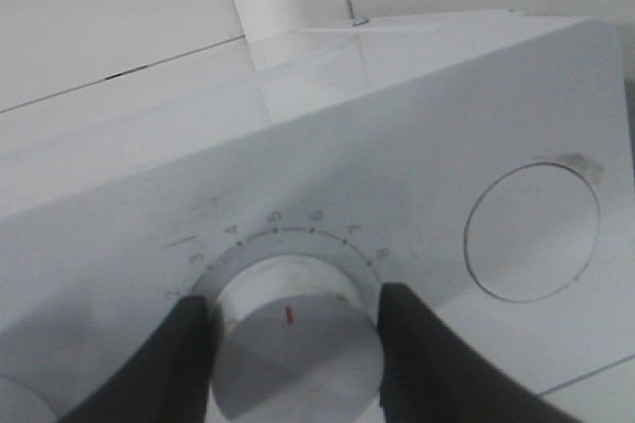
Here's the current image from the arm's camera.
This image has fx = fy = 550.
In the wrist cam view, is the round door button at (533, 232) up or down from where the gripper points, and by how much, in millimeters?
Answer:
15 millimetres up
